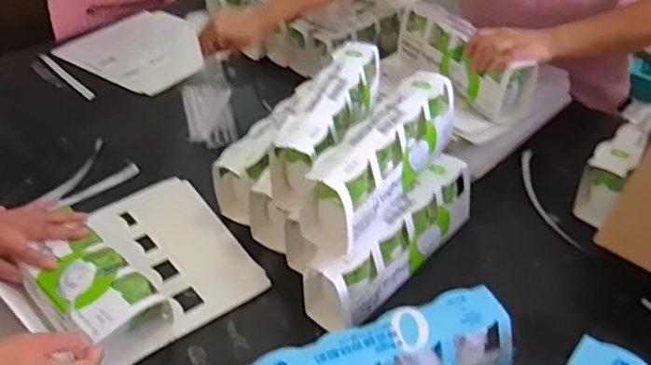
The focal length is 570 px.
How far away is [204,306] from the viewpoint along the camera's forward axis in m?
0.712

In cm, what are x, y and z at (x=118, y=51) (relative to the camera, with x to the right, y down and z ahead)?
(-44.7, -28.3, 123.9)

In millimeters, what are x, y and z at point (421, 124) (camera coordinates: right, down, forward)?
(118, -72, 705)

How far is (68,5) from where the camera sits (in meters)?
1.337

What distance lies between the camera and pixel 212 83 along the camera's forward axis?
3.671 ft

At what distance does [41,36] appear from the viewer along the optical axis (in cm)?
133.1

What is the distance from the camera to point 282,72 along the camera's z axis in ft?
3.885

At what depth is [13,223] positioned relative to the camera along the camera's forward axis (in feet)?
2.341

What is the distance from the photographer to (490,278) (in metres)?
0.740

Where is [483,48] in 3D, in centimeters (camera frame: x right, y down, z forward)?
(23.3, -19.8, 84.6)

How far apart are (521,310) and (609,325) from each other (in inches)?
3.83

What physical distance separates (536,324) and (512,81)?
1.189 feet

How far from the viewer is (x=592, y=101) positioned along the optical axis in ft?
3.523

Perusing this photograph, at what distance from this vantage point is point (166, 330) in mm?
685

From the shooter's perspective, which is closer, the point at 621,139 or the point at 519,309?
the point at 519,309

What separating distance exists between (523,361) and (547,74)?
508 mm

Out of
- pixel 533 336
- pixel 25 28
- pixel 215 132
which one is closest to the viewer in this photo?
pixel 533 336

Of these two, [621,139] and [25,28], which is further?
[25,28]

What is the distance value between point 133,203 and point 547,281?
1.956 feet

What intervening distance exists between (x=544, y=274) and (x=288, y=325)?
33.7 cm

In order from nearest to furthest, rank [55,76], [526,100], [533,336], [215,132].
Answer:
[533,336] < [526,100] < [215,132] < [55,76]

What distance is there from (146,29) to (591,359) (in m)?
1.158

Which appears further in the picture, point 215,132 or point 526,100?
point 215,132
